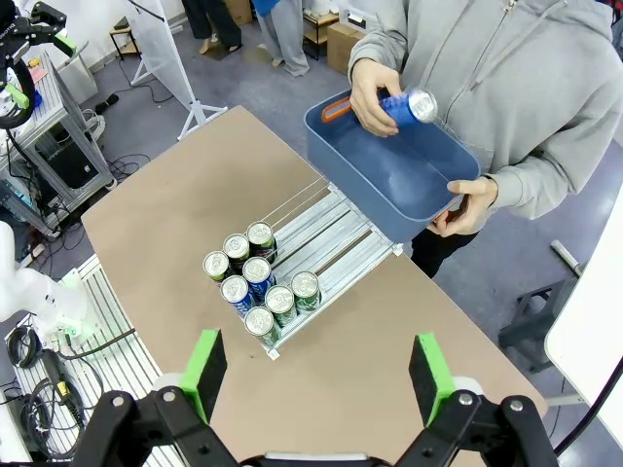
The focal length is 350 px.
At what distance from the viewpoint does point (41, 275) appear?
71.6cm

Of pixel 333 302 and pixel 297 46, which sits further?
pixel 297 46

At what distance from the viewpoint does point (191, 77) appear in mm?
2396

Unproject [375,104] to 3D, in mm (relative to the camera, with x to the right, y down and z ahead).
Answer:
(104, -222, 531)

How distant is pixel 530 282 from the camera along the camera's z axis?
65.87 inches

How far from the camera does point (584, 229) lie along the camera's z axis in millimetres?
1794

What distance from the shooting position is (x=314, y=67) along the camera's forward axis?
235.8 cm

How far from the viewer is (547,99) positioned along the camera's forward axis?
0.442 m

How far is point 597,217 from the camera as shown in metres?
1.828

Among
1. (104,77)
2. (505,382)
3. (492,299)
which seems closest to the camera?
(505,382)

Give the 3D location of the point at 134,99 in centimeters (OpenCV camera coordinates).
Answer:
(-136.2, -110.1, 232.1)

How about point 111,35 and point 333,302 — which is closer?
point 333,302

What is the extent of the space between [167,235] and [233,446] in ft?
1.713

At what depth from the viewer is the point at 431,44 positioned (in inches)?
21.24

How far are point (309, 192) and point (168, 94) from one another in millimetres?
2032

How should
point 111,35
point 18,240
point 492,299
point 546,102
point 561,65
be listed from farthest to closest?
point 111,35 > point 18,240 > point 492,299 > point 546,102 > point 561,65

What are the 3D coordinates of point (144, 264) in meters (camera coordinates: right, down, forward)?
(-0.412, 0.055, 0.800)

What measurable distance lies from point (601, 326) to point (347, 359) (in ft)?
2.321

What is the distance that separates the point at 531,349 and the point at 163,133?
2.574 metres

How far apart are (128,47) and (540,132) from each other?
3307 mm

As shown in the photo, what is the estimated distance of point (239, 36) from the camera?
94.29 inches

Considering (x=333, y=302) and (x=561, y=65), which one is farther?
(x=333, y=302)

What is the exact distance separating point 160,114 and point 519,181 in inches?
92.83
